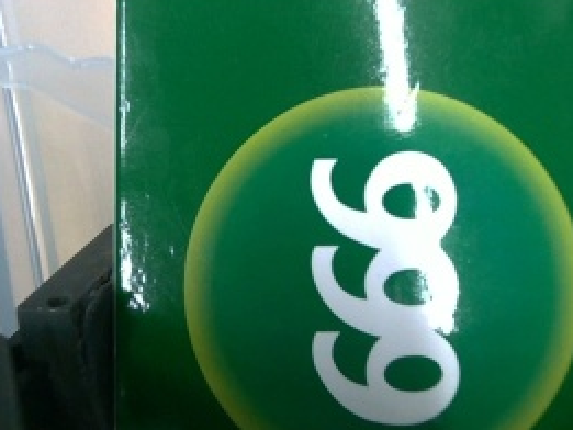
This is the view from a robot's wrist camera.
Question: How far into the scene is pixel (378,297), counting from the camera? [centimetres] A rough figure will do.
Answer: About 7 centimeters.

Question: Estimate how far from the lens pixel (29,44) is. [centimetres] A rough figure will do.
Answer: About 19 centimeters.

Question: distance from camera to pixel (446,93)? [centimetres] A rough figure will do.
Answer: About 6 centimeters.

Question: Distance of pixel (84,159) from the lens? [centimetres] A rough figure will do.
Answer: About 19 centimeters.

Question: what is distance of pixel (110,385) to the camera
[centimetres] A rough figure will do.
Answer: About 7 centimeters.

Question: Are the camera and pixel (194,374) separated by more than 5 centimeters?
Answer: Yes.

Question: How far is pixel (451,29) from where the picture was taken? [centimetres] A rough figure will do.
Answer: About 6 centimeters.

